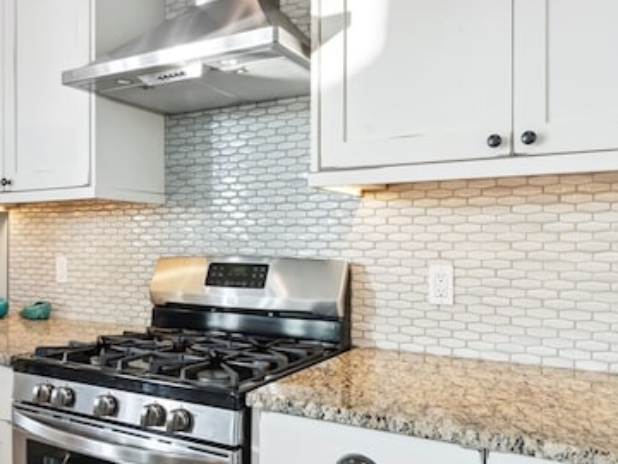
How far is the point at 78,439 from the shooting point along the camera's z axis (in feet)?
5.00

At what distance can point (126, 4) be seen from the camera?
2.19m

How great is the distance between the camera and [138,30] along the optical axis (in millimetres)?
2255

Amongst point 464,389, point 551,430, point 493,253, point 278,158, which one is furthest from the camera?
point 278,158

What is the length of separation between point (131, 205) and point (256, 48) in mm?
1103

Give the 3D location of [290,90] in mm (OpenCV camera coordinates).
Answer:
(-65, -473, 1981)

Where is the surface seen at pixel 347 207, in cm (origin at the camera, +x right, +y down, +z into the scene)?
(12, -8, 197)

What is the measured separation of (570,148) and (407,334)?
2.49ft

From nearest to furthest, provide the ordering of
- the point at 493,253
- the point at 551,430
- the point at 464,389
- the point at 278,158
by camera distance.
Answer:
the point at 551,430
the point at 464,389
the point at 493,253
the point at 278,158

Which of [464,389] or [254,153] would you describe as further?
[254,153]

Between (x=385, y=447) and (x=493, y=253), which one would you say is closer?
(x=385, y=447)

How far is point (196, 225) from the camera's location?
2.27 meters

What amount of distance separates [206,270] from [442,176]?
1001mm

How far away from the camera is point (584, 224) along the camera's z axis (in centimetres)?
163

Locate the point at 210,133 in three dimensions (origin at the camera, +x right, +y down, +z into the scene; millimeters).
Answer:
(-387, -380, 2253)

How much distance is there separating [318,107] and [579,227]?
782mm

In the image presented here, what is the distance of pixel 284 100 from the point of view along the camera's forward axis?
2.10 metres

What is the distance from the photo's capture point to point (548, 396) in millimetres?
1333

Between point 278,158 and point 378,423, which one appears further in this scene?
point 278,158

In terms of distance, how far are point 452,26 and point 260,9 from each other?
61 centimetres

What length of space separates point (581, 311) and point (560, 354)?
0.13 m

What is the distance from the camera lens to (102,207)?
2479 mm

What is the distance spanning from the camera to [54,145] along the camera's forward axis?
214 centimetres
